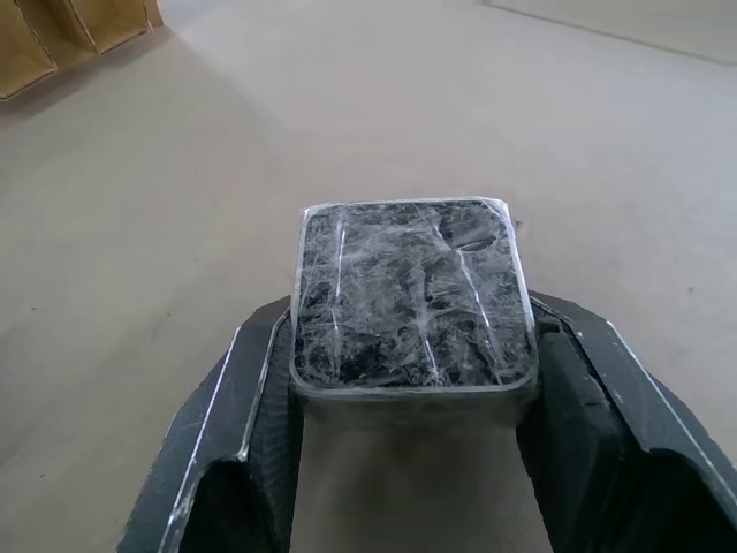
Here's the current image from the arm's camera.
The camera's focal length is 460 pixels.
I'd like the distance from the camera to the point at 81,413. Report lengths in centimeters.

10.1 cm.

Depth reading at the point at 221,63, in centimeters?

19.0 cm.

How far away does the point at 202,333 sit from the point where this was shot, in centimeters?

11.1 cm.

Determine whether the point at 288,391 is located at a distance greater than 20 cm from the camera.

Nope.

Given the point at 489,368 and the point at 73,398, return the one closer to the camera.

The point at 489,368.

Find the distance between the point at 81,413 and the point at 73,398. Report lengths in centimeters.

0.5 cm.

